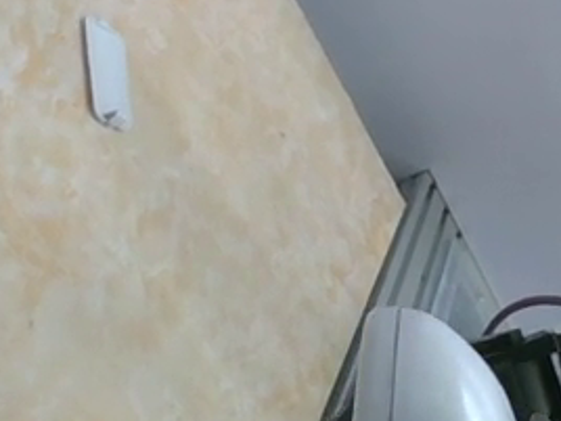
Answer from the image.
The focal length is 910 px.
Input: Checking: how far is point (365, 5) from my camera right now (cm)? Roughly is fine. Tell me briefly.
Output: It's about 81 centimeters away.
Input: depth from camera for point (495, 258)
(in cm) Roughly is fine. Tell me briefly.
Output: Roughly 90 centimeters from the viewpoint.
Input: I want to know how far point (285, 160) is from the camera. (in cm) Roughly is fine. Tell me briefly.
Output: 66 centimeters from the camera.
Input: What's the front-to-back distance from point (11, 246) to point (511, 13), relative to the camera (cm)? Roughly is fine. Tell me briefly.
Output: Around 35 centimeters deeper.
